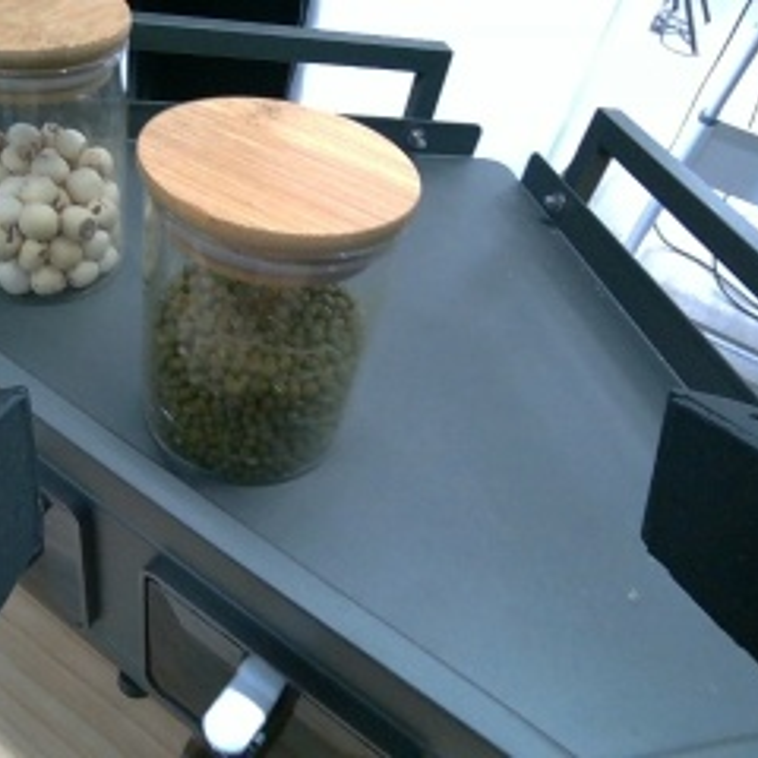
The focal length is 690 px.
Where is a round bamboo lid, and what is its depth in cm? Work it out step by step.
Pixel: (282, 178)
Opposite edges: (146, 178), (418, 178)
Size in pixels = 418 - 146 = 272 px
Real size: about 6.2 cm
Distance = focal length * real size / size in pixels = 690 * 6.2 / 272 = 15.7 cm
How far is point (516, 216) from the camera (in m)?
0.330
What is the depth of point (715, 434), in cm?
8.2
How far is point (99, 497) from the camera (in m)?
0.182
